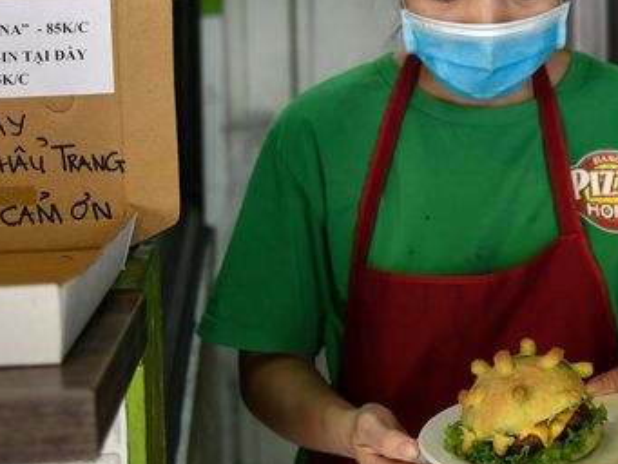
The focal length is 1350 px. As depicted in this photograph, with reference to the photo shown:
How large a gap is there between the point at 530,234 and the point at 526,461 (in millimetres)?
373

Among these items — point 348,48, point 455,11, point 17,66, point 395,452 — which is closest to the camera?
point 17,66

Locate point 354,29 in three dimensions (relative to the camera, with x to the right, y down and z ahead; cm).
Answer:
(16, -72, 477)

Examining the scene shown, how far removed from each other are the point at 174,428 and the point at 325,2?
9.20ft

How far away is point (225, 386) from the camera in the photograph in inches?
187

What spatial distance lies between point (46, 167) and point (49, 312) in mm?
243

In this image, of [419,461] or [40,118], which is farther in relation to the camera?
[419,461]

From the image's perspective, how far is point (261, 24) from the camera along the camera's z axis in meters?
4.75

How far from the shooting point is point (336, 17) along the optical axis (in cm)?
476

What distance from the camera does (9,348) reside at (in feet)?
2.85

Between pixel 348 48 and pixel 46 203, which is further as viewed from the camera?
pixel 348 48

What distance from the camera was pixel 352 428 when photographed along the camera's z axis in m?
1.44

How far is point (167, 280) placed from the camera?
102 inches

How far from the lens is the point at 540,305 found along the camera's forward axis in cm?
163

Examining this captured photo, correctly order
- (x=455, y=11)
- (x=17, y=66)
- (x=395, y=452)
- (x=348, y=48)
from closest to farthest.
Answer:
(x=17, y=66) < (x=395, y=452) < (x=455, y=11) < (x=348, y=48)

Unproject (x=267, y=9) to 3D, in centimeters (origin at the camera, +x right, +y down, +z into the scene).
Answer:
(-15, -78, 475)

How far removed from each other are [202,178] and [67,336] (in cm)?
359

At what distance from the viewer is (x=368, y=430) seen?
1.38 meters

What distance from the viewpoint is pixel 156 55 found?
42.6 inches

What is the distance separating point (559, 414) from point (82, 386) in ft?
2.24

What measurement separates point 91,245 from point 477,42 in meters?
0.66

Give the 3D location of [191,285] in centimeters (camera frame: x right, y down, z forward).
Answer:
(-26, 12, 311)

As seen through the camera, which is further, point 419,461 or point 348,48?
point 348,48
